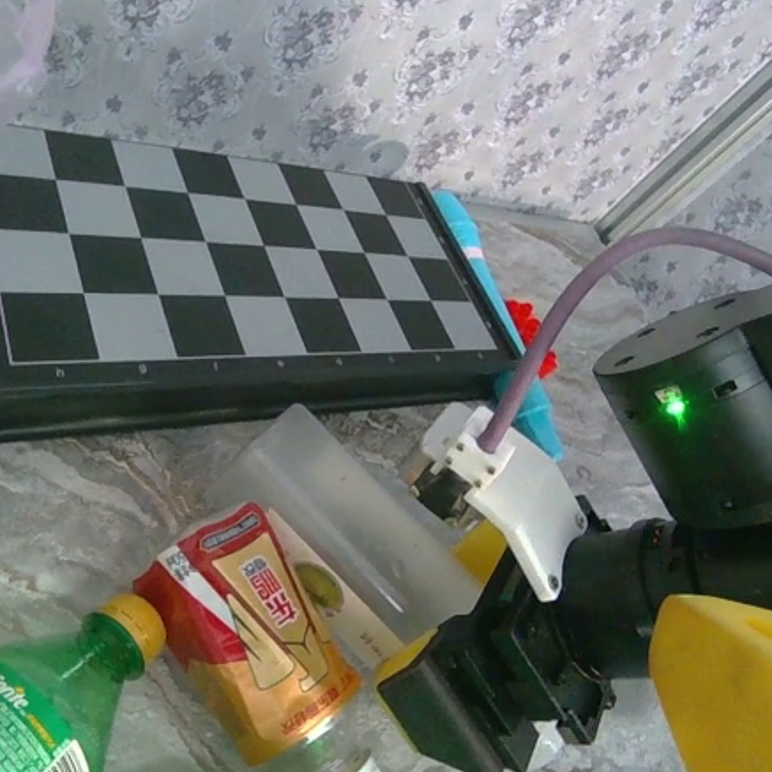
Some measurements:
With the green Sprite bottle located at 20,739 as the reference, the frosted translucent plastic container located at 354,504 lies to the right in the picture.
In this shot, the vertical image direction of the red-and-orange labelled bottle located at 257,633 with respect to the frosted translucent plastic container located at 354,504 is down.
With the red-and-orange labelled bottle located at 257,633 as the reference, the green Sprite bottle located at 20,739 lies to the left in the picture.
